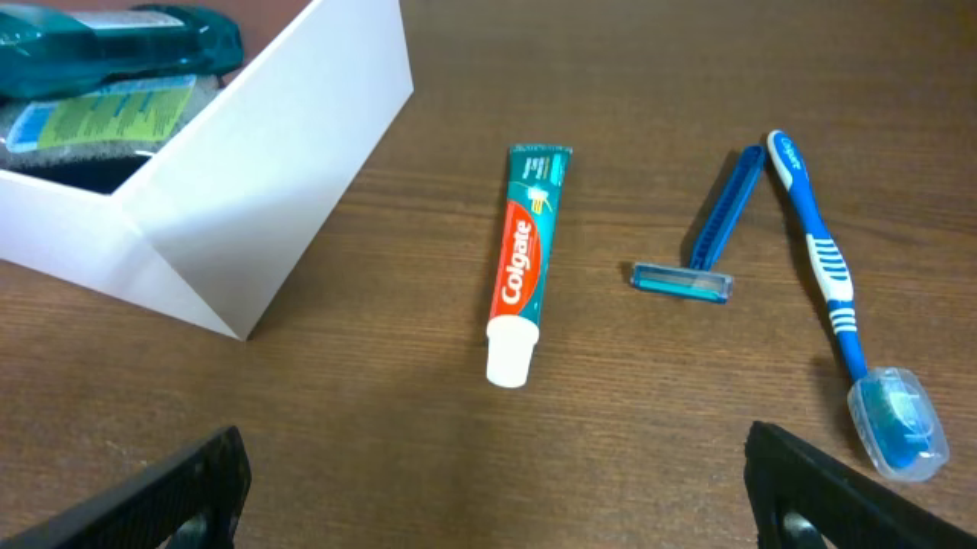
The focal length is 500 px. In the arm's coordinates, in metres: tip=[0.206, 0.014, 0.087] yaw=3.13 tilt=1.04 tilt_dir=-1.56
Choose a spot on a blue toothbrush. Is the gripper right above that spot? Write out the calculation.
Blue toothbrush: at (893, 414)
Going straight down, the gripper lands at: (490, 529)
Error right in the picture ≈ 0.142 m
Error up in the picture ≈ 0.035 m
Picture right, in the arm's axes = (cos(yaw), sin(yaw)) = (cos(3.13), sin(3.13)) = (-1.000, 0.012)
Picture up, in the arm's axes = (-sin(yaw), cos(yaw)) = (-0.012, -1.000)
Move = error right × picture right + error up × picture up = 0.142 × (-1.000, 0.012) + 0.035 × (-0.012, -1.000) = (-0.142, -0.033) m
Target = tip + move = (0.206, 0.014) + (-0.142, -0.033) = (0.064, -0.019) m
Length of the move = √((-0.142)² + (-0.033)²) = 0.146 m
Lined up (within 0.02 m)? 0.146 ≥ 0.02, so no
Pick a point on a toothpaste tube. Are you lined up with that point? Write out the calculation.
Toothpaste tube: at (538, 160)
Going straight down, the gripper lands at: (490, 529)
Error right in the picture ≈ 0.024 m
Error up in the picture ≈ 0.171 m
Picture right, in the arm's axes = (cos(yaw), sin(yaw)) = (cos(3.13), sin(3.13)) = (-1.000, 0.012)
Picture up, in the arm's axes = (-sin(yaw), cos(yaw)) = (-0.012, -1.000)
Move = error right × picture right + error up × picture up = 0.024 × (-1.000, 0.012) + 0.171 × (-0.012, -1.000) = (-0.026, -0.171) m
Target = tip + move = (0.206, 0.014) + (-0.026, -0.171) = (0.180, -0.157) m
Length of the move = √((-0.026)² + (-0.171)²) = 0.173 m
Lined up (within 0.02 m)? 0.173 ≥ 0.02, so no
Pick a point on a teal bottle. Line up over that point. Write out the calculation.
Teal bottle: at (69, 52)
Going straight down, the gripper lands at: (490, 529)
Error right in the picture ≈ -0.198 m
Error up in the picture ≈ 0.189 m
Picture right, in the arm's axes = (cos(yaw), sin(yaw)) = (cos(3.13), sin(3.13)) = (-1.000, 0.012)
Picture up, in the arm's axes = (-sin(yaw), cos(yaw)) = (-0.012, -1.000)
Move = error right × picture right + error up × picture up = -0.198 × (-1.000, 0.012) + 0.189 × (-0.012, -1.000) = (0.196, -0.191) m
Target = tip + move = (0.206, 0.014) + (0.196, -0.191) = (0.402, -0.177) m
Length of the move = √(0.196² + (-0.191)²) = 0.274 m
Lined up before the move (within 0.02 m)? 0.274 ≥ 0.02, so no
